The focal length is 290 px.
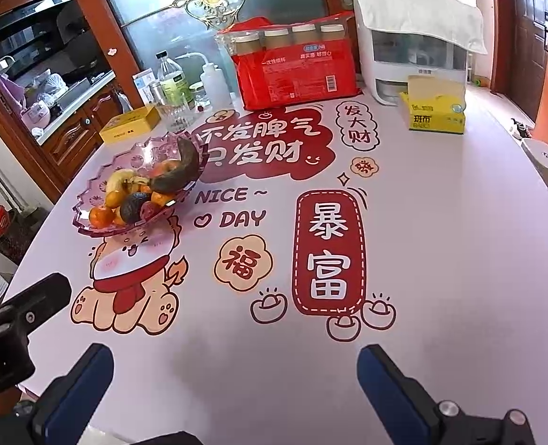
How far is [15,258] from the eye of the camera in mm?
1116

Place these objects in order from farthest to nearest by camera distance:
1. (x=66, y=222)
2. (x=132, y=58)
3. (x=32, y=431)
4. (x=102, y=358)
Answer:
1. (x=132, y=58)
2. (x=66, y=222)
3. (x=102, y=358)
4. (x=32, y=431)

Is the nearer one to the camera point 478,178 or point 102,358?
point 102,358

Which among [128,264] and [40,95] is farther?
[40,95]

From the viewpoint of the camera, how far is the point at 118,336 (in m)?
0.338

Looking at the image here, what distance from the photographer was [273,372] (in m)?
0.284

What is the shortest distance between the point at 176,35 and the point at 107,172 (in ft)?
1.673

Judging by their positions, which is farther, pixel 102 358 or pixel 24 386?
pixel 24 386

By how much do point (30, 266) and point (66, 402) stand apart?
63.3 centimetres

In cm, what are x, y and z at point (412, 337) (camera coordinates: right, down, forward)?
(16.2, 12.2, 28.4)

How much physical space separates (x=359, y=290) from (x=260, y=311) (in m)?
0.124

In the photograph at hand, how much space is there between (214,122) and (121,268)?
44.7 centimetres

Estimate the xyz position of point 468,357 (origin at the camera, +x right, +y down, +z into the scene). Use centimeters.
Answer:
(23.1, 14.1, 25.1)

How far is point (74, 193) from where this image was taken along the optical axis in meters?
0.636

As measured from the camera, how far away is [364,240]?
382mm

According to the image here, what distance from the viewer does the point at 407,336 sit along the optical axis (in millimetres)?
285

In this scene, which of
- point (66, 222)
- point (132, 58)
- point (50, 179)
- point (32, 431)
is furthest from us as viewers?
point (50, 179)

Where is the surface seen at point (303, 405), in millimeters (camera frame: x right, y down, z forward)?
(36, 186, 255)

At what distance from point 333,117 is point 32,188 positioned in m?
1.540

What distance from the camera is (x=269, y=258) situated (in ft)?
1.275

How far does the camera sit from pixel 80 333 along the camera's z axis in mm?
347

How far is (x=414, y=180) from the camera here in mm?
447

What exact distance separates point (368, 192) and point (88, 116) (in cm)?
182.8
